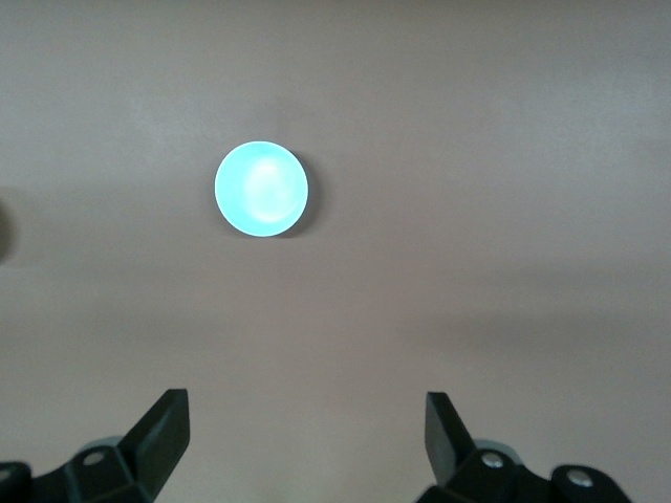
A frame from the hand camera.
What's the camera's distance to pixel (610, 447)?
~591 millimetres
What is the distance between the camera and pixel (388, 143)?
~536 millimetres
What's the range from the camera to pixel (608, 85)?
~508 millimetres
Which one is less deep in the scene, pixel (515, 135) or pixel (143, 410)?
pixel (515, 135)
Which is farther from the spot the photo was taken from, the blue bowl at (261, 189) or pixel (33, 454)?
pixel (33, 454)
